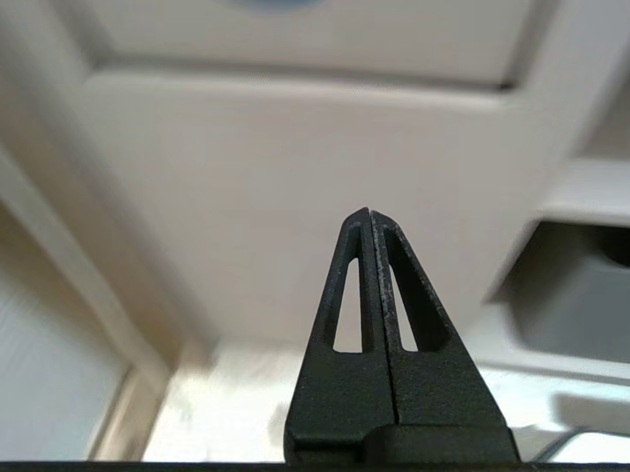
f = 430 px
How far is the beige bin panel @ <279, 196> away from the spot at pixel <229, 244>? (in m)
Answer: 0.118 m
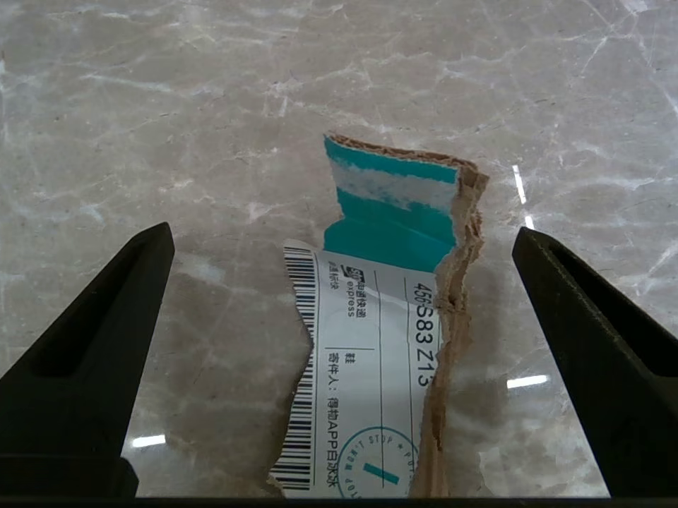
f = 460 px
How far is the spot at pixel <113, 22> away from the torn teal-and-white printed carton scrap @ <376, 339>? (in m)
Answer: 0.156 m
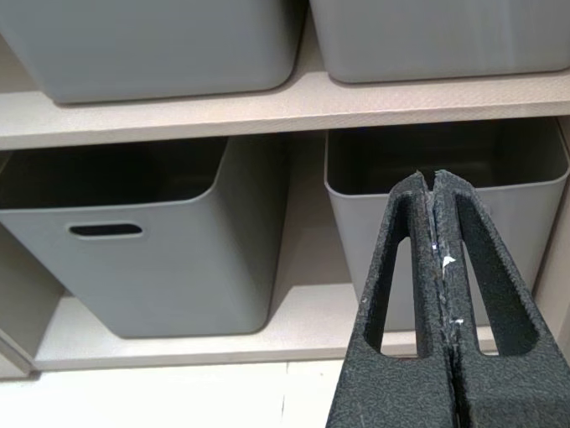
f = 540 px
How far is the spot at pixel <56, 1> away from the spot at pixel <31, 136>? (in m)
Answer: 0.129 m
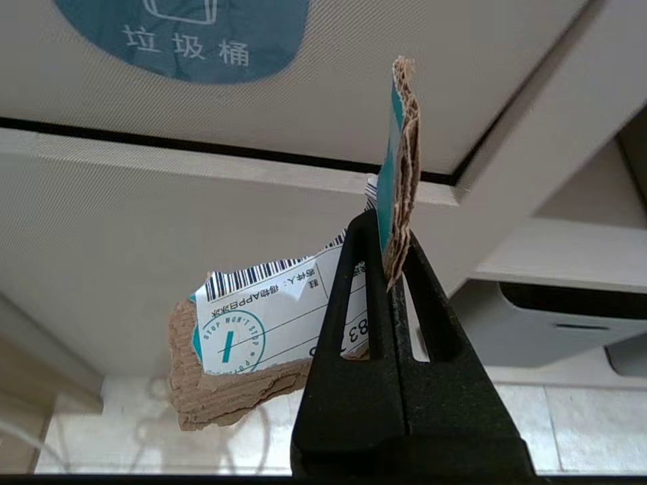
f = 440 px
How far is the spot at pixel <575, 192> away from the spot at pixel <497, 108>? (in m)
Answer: 0.299 m
